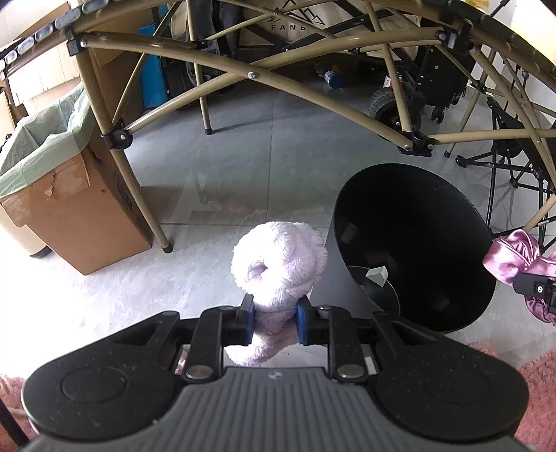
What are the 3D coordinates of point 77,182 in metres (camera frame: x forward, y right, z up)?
(0.307, -0.305, 0.076)

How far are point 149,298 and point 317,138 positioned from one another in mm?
641

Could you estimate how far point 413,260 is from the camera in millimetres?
416

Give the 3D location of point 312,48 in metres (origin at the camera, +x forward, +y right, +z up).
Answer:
(0.203, 0.035, 0.177)

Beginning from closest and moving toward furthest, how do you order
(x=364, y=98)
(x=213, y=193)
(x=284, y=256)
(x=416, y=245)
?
(x=284, y=256), (x=416, y=245), (x=213, y=193), (x=364, y=98)

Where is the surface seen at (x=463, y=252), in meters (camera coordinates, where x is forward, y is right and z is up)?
(0.295, 0.263, -0.029)

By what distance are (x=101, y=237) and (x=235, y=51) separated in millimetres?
588

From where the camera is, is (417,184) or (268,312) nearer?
(268,312)

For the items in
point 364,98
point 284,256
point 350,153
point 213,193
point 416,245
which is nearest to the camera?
point 284,256

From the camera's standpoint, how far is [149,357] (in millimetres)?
61

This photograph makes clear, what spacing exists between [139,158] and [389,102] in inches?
31.09

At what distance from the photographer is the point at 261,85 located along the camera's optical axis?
37.78 inches

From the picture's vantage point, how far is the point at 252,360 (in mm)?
141

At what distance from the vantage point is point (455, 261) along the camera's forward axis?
313 mm

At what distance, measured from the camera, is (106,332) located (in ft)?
1.425

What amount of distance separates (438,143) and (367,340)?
0.299 m

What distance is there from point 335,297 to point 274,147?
1.850 ft

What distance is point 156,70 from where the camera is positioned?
72.5 centimetres

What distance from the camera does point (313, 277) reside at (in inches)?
5.16

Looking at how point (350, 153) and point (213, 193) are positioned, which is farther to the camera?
point (350, 153)

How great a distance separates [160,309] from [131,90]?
0.409m

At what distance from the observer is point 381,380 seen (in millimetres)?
54

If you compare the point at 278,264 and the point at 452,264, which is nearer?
the point at 278,264
